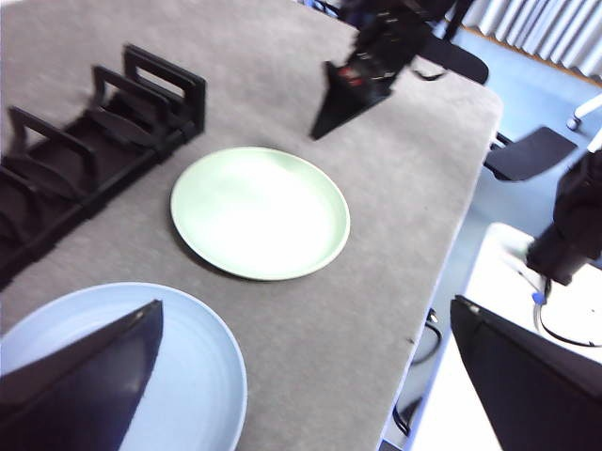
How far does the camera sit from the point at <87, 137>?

52 cm

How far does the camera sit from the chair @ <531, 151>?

131 cm

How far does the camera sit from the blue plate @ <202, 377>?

37 cm

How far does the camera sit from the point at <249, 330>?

41 cm

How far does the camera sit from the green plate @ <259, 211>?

51 cm

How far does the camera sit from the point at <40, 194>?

44 cm

